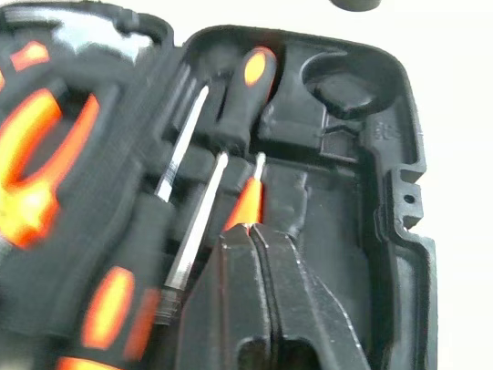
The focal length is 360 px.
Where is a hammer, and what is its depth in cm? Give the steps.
Position in the image: (78, 29)
Endpoints: (5, 18), (150, 46)
Apparent size = sqrt((150 - 5)**2 + (46 - 18)**2) = 148 px
Real size ~ 9.1 cm
Depth = focal length * real size / apparent size = 360 * 9.1 / 148 = 22.1 cm
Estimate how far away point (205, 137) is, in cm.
17.8
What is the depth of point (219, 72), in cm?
20.9
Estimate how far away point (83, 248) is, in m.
0.134
